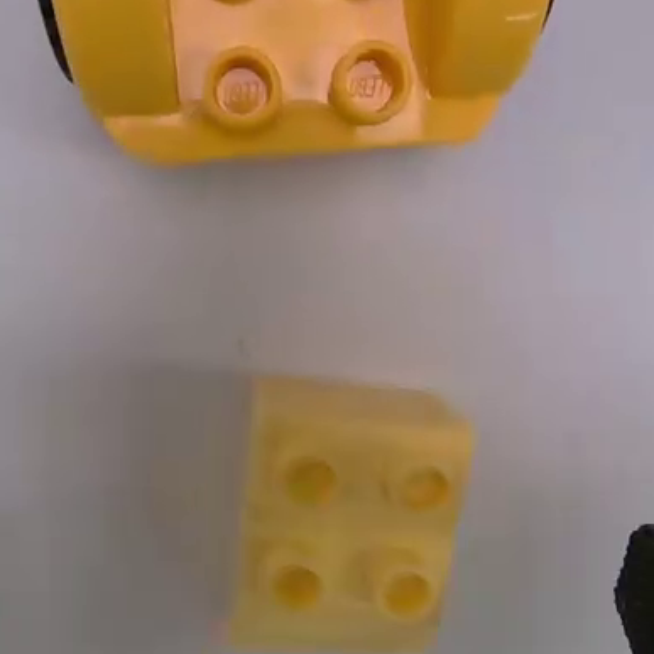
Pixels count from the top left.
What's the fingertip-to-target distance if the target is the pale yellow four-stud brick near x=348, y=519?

1 centimetre

